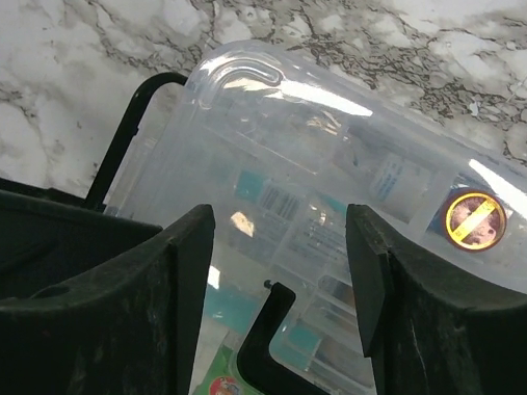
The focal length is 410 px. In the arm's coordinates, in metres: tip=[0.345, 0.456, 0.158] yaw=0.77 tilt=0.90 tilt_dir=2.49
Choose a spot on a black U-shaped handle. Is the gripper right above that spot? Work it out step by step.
Black U-shaped handle: pixel (260, 370)
Going straight down, the gripper lands at: (320, 188)
Error right in the picture ~ -0.010 m
Error up in the picture ~ -0.064 m
Picture right, in the arm's axes = (cos(yaw), sin(yaw)) = (cos(0.77), sin(0.77)) = (0.718, 0.696)
Picture up, in the arm's axes = (-sin(yaw), cos(yaw)) = (-0.696, 0.718)
Move = error right * picture right + error up * picture up = -0.010 * (0.718, 0.696) + (-0.064) * (-0.696, 0.718) = (0.037, -0.053) m
New position = tip + move = (0.345, 0.456) + (0.037, -0.053) = (0.382, 0.403) m
Distance to move = sqrt(0.037**2 + (-0.053)**2) = 0.065 m
Lined up (within 0.02 m)? 0.065 >= 0.02, so no
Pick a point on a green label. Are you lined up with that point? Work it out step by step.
Green label: pixel (220, 391)
Going straight down, the gripper lands at: (320, 188)
Error right in the picture ~ -0.029 m
Error up in the picture ~ -0.077 m
Picture right, in the arm's axes = (cos(yaw), sin(yaw)) = (cos(0.77), sin(0.77)) = (0.718, 0.696)
Picture up, in the arm's axes = (-sin(yaw), cos(yaw)) = (-0.696, 0.718)
Move = error right * picture right + error up * picture up = -0.029 * (0.718, 0.696) + (-0.077) * (-0.696, 0.718) = (0.033, -0.075) m
New position = tip + move = (0.345, 0.456) + (0.033, -0.075) = (0.378, 0.381) m
Distance to move = sqrt(0.033**2 + (-0.075)**2) = 0.082 m
Lined up (within 0.02 m)? 0.082 >= 0.02, so no
